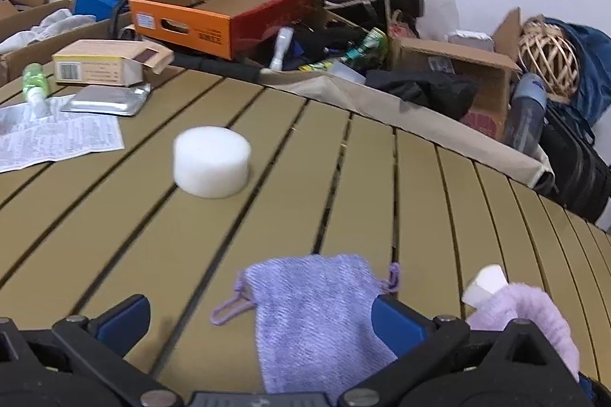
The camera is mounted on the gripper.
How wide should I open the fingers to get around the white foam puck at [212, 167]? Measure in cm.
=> Probably around 5.9 centimeters.
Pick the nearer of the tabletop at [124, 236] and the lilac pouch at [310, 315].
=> The nearer one is the lilac pouch.
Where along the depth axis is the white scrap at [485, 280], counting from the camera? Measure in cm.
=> 21.6 centimeters from the camera.
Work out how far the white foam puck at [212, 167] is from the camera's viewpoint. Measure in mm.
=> I'd say 252 millimeters.
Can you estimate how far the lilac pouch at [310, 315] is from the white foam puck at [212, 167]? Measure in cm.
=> About 12.8 centimeters.
